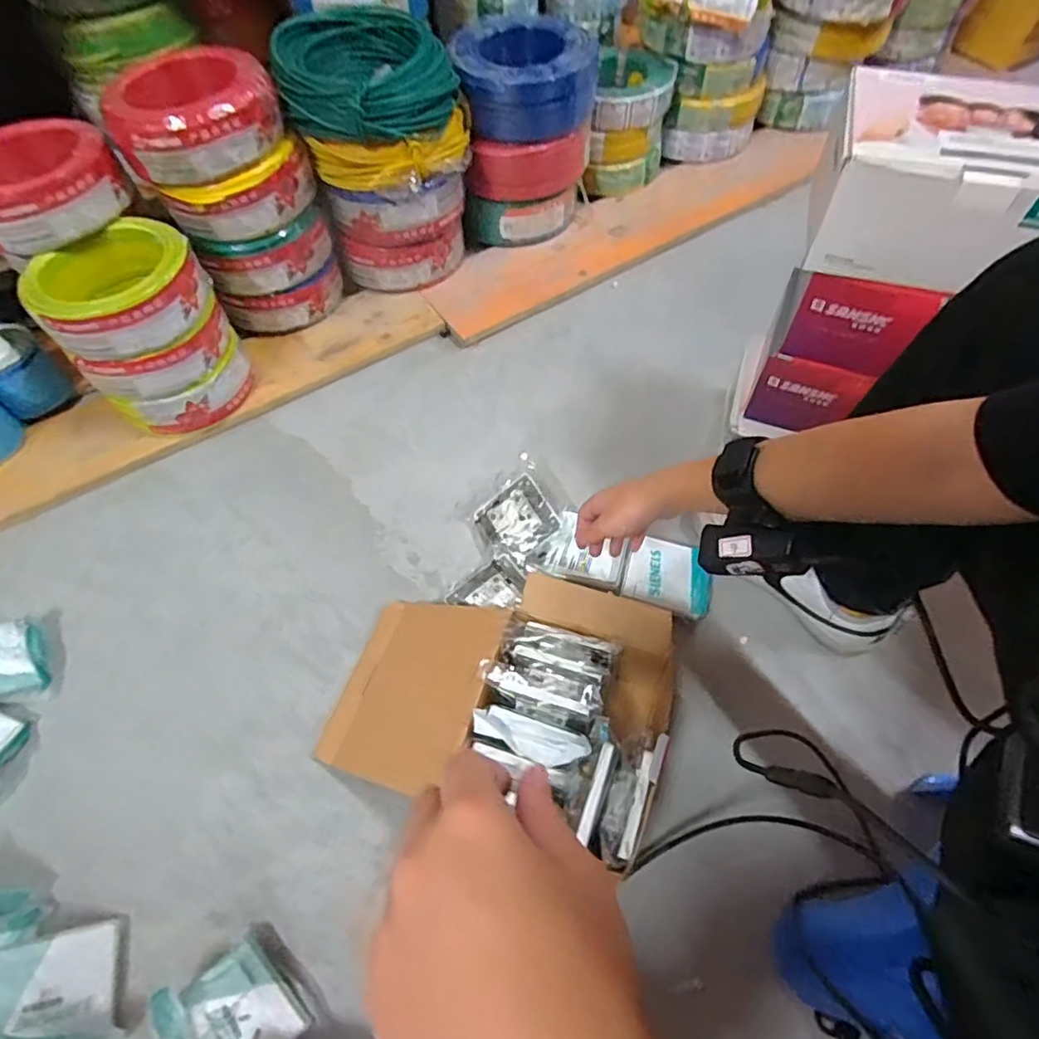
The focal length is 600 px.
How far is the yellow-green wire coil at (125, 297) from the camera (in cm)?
71.1
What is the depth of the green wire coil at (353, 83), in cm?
78.8
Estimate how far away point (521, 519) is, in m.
0.705
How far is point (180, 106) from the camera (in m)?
0.693
